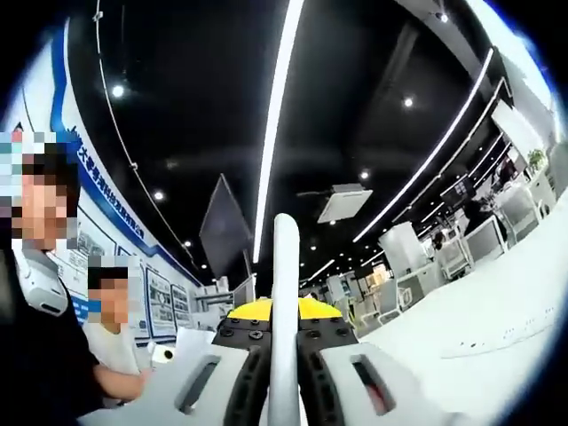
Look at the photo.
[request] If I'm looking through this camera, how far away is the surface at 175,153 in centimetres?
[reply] 201 cm.
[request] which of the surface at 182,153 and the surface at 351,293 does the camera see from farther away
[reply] The surface at 351,293.
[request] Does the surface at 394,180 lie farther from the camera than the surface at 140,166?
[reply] Yes.
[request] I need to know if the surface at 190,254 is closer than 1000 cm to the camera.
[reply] Yes.
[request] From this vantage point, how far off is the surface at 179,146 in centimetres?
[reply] 196 cm.
